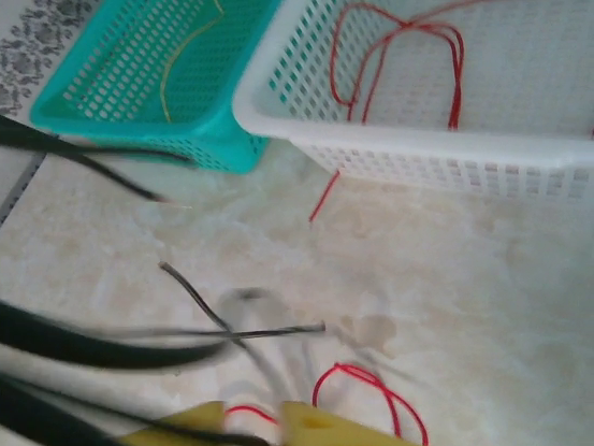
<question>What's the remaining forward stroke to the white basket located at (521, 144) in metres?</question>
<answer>approximately 0.126 m</answer>
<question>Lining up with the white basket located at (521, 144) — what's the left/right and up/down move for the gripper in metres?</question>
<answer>right by 0.123 m and up by 0.038 m</answer>
